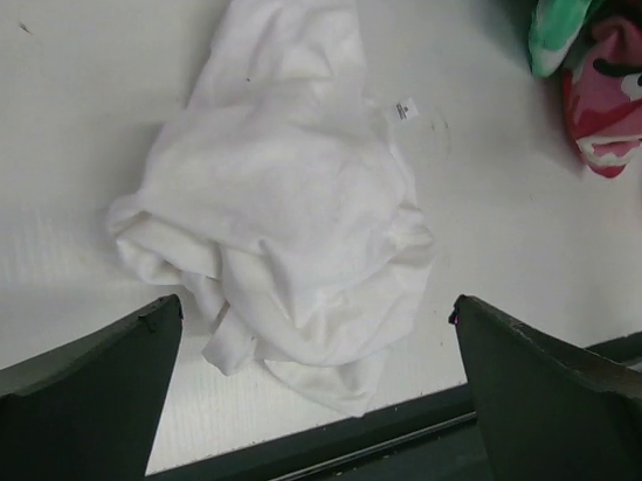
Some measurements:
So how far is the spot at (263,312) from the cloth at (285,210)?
around 52 millimeters
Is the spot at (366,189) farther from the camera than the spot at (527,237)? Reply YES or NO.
NO
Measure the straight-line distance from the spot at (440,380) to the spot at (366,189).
around 220 millimeters
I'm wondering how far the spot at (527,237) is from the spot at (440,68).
around 186 millimeters
